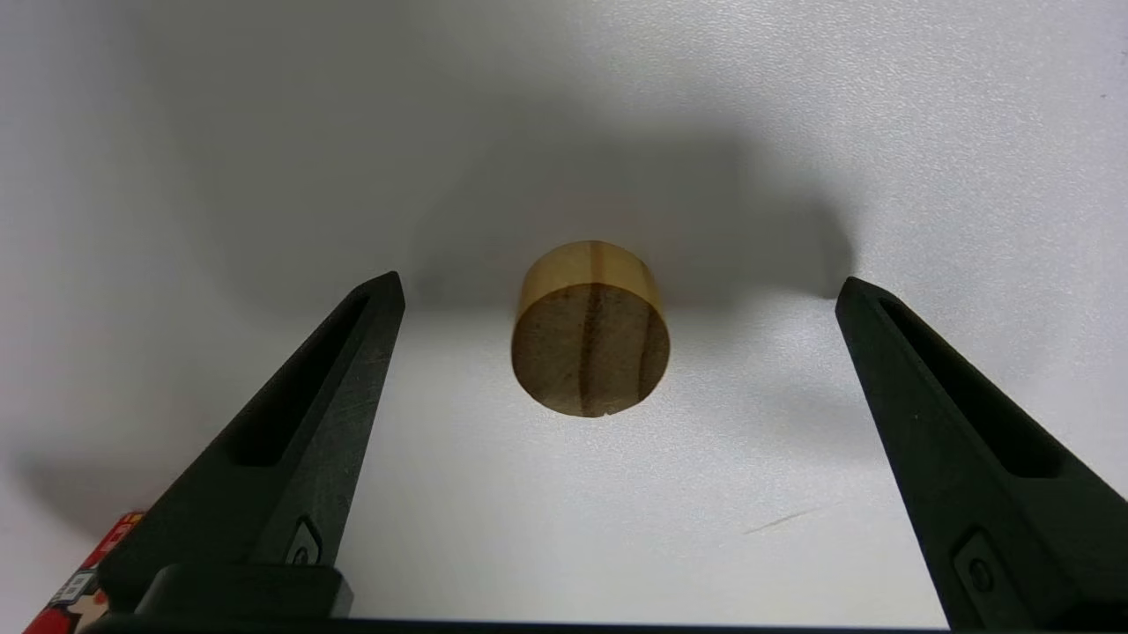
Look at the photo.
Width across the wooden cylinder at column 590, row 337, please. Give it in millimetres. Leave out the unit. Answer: 29
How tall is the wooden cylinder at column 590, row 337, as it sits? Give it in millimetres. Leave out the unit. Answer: 27
